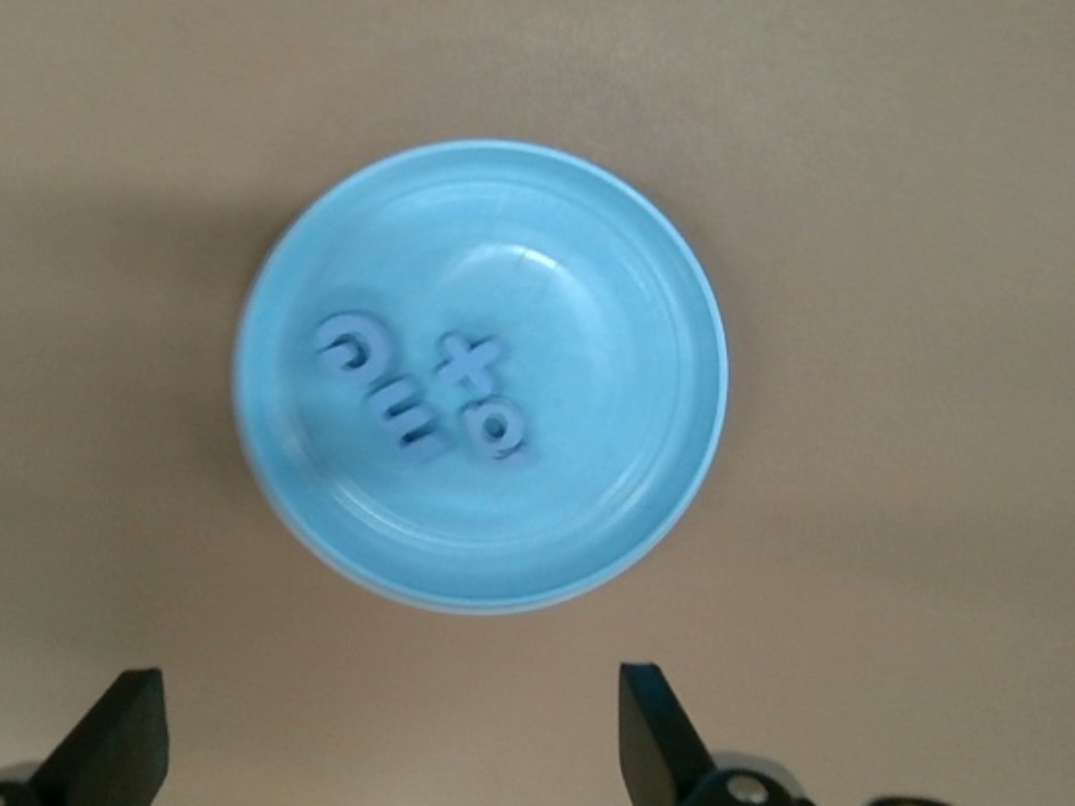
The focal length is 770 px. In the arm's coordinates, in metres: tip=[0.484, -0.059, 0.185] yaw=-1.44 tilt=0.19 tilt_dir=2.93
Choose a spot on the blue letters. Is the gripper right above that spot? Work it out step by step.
Blue letters: at (405, 401)
Going straight down, the gripper lands at: (439, 416)
Offset right in the picture ≈ -0.015 m
Offset up in the picture ≈ 0.007 m
Picture right, in the arm's axes = (cos(yaw), sin(yaw)) = (cos(-1.44), sin(-1.44)) = (0.130, -0.991)
Picture up, in the arm's axes = (-sin(yaw), cos(yaw)) = (0.991, 0.130)
Move = offset right · picture right + offset up · picture up = -0.015 · (0.130, -0.991) + 0.007 · (0.991, 0.130) = (0.005, 0.016) m
New position = tip + move = (0.484, -0.059) + (0.005, 0.016) = (0.489, -0.043) m
Length of the move = √(0.005² + 0.016²) = 0.017 m
Lined up (within 0.02 m)? 0.017 < 0.02, so yes
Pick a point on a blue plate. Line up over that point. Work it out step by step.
Blue plate: at (677, 496)
Going straight down, the gripper lands at: (439, 416)
Offset right in the picture ≈ 0.100 m
Offset up in the picture ≈ -0.028 m
Picture right, in the arm's axes = (cos(yaw), sin(yaw)) = (cos(-1.44), sin(-1.44)) = (0.130, -0.991)
Picture up, in the arm's axes = (-sin(yaw), cos(yaw)) = (0.991, 0.130)
Move = offset right · picture right + offset up · picture up = 0.100 · (0.130, -0.991) + (-0.028) · (0.991, 0.130) = (-0.015, -0.103) m
New position = tip + move = (0.484, -0.059) + (-0.015, -0.103) = (0.469, -0.162) m
Length of the move = √((-0.015)² + (-0.103)²) = 0.104 m
Lined up to begin with (within 0.02 m)? 0.104 ≥ 0.02, so no
